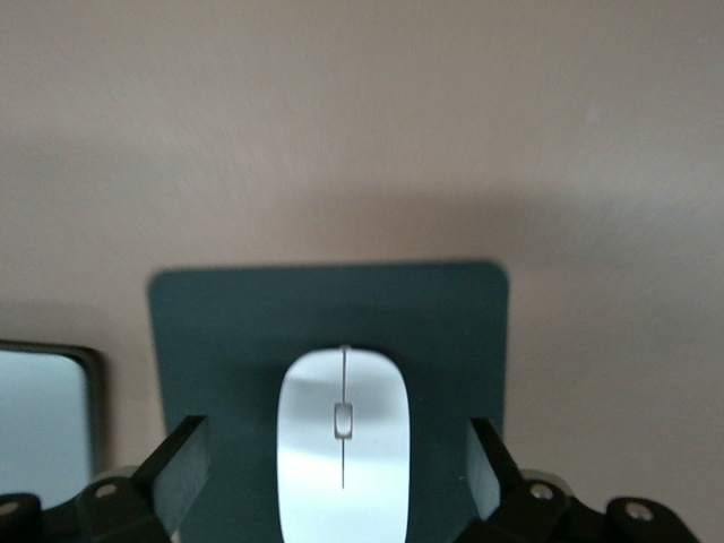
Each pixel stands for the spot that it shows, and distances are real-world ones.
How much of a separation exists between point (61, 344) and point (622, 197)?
26.5cm

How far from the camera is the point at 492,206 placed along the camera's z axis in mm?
193

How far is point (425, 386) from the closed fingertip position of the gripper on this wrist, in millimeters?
59

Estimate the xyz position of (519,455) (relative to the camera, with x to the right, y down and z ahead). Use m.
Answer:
(0.076, 0.088, 0.215)

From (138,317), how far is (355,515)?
0.452ft

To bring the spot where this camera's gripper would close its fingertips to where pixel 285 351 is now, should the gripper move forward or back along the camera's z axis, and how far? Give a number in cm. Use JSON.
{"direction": "forward", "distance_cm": 4.1}

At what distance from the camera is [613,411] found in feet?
0.690

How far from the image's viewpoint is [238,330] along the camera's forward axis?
203 millimetres

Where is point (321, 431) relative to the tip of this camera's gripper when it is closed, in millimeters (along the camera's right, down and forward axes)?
(-9, 8, 33)

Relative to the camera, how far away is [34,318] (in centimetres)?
20.3

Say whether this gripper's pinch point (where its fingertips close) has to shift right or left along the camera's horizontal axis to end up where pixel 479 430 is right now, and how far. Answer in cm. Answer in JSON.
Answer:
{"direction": "right", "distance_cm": 4.7}

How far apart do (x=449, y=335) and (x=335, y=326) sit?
5.3cm

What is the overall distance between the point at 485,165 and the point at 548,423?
0.127 metres

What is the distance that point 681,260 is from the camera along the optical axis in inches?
7.75

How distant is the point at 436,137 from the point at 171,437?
151 millimetres

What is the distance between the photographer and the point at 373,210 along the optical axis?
193mm

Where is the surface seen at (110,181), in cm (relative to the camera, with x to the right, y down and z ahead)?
(-11.2, -4.2, 19.1)

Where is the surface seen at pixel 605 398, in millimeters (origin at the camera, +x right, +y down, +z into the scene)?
(115, 59, 209)

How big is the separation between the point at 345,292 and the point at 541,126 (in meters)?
0.111

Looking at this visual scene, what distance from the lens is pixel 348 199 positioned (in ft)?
0.631

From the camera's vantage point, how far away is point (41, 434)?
204 mm

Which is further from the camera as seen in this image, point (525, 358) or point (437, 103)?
point (525, 358)

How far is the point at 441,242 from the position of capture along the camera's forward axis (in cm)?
19.6

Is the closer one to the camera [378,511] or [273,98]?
[273,98]

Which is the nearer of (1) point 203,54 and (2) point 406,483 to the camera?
(1) point 203,54
